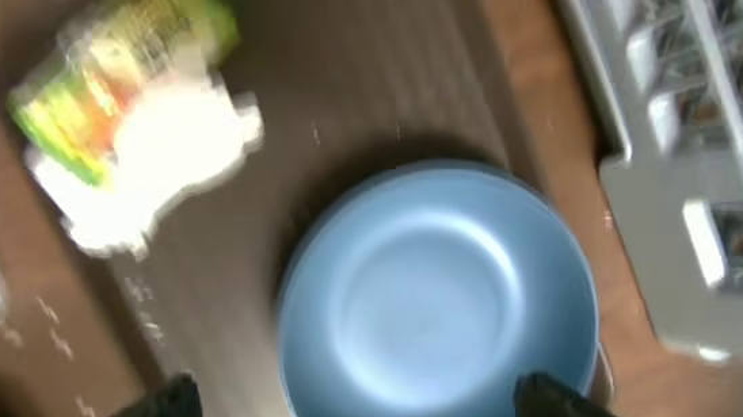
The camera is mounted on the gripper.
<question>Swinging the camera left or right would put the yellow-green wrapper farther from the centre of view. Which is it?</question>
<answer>right</answer>
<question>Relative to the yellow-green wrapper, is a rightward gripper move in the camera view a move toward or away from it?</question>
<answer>away from</answer>
